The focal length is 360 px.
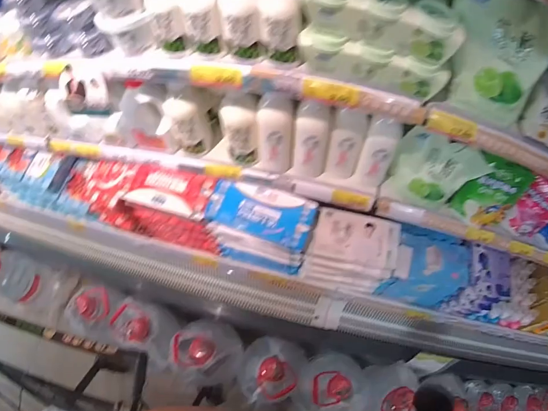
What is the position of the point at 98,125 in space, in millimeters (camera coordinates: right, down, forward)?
(-427, -207, 797)

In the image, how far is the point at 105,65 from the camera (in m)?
0.577

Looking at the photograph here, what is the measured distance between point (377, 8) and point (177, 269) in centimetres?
101.8

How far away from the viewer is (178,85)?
2.233 ft

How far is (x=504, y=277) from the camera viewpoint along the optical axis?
83.4cm

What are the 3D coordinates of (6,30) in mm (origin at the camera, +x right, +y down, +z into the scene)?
(-535, -396, 533)

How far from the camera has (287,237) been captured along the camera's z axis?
84.5cm

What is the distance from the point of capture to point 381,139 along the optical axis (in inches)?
26.95

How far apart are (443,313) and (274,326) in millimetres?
600

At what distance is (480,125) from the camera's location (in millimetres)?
525

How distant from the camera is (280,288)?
1120 mm

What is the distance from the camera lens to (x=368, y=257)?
875 millimetres

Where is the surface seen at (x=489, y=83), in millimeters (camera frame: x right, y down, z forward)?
(353, -188, 464)

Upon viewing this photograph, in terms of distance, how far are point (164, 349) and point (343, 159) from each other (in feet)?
2.642

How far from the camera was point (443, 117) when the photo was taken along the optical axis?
1.758ft
